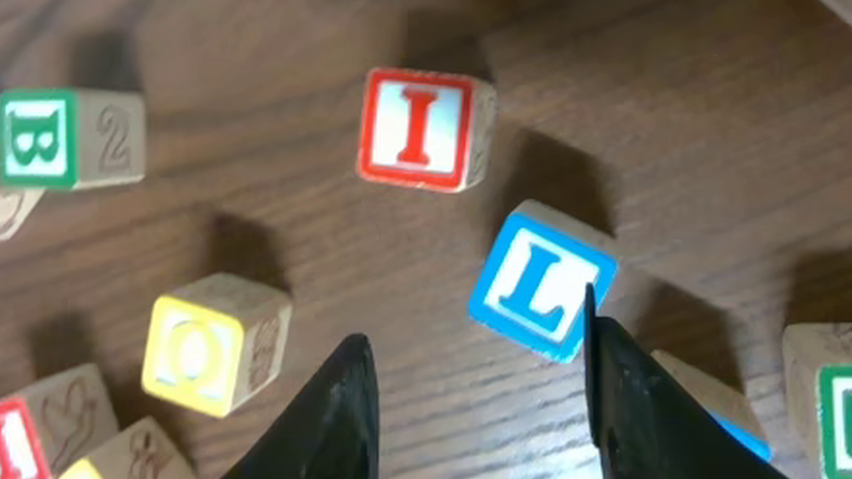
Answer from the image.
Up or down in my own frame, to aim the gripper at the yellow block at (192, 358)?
Down
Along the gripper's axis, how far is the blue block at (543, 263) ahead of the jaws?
6.0 centimetres
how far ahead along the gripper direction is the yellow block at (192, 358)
6.8 centimetres
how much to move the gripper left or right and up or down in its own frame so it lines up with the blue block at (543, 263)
Right: 2.0 centimetres, down: 2.0 centimetres
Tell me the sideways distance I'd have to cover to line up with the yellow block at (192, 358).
Left: 8.0 centimetres
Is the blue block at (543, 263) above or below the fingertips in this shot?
Above
